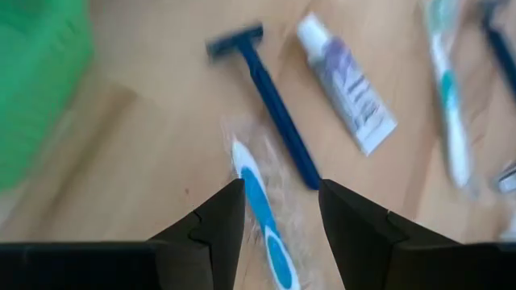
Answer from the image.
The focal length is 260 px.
<question>If the image were flipped so that up becomes down, which side of the blue-white wrapped toothbrush at (258, 200) would the toothpaste tube at (347, 89) be on, left or right?
[a] right
[b] left</question>
<answer>a</answer>
<question>Which way, left or right in the camera view, would the toothpaste tube at (347, 89) need to slide to close the horizontal gap with the blue-white wrapped toothbrush at (258, 200)?
[a] right
[b] left</question>
<answer>b</answer>
